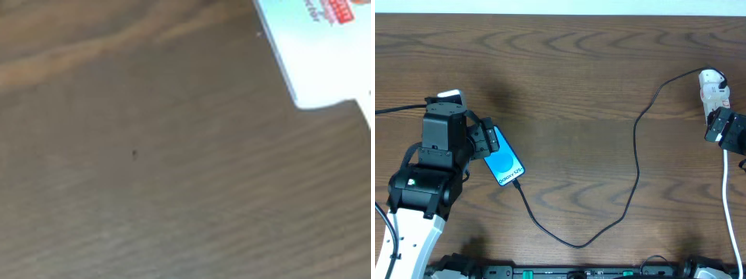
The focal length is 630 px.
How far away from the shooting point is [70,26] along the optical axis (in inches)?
13.83

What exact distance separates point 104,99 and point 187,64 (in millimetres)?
49

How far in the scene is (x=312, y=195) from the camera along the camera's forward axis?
325mm

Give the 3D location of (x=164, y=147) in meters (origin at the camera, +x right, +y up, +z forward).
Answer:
(-0.012, -0.003, 0.337)

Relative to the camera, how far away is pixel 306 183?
0.33 m

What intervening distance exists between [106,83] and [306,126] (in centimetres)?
11.0

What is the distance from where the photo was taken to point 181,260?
329mm

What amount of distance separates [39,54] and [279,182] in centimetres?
15.0

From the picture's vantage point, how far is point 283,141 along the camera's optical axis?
0.33 m

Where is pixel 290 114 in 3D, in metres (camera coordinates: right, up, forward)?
(0.055, 0.014, 0.331)

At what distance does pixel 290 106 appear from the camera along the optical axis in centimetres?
33.1

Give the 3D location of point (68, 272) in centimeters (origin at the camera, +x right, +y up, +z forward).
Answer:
(-6.2, -6.8, 33.4)

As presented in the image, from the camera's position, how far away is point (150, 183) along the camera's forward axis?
0.34 metres

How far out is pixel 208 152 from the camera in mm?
333

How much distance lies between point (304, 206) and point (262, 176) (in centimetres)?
2.6

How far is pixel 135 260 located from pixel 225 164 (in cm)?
6.8

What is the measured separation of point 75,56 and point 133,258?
0.375ft

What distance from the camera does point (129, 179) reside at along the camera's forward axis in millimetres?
336
